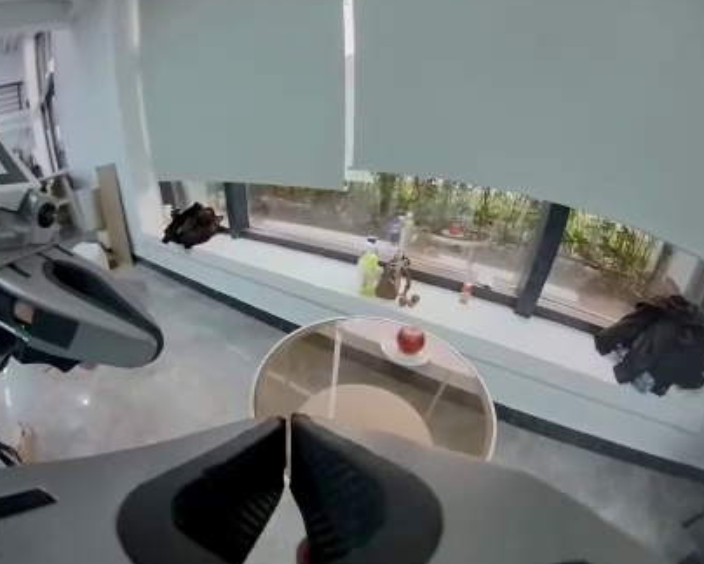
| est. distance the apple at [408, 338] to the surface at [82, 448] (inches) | 56.7 |
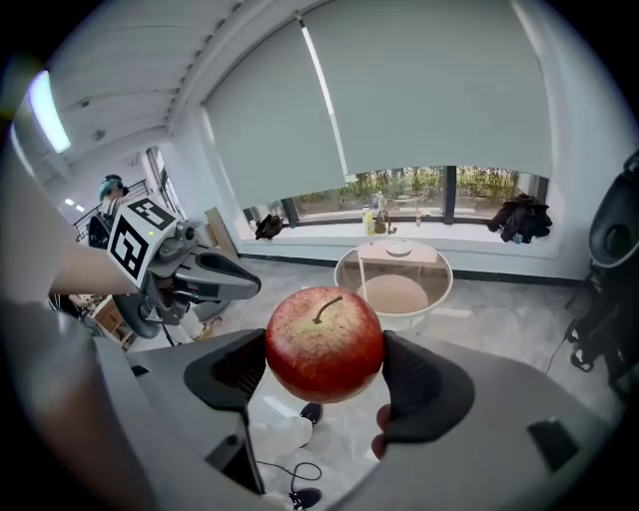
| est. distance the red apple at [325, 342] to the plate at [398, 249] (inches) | 37.4 |
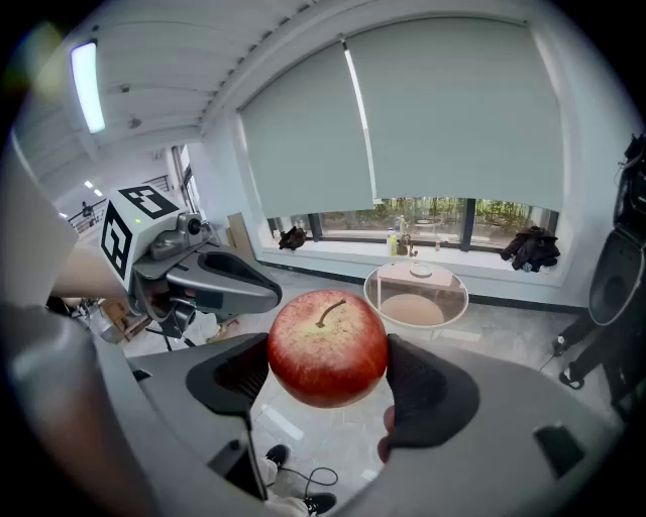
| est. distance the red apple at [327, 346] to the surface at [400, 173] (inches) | 59.7 |
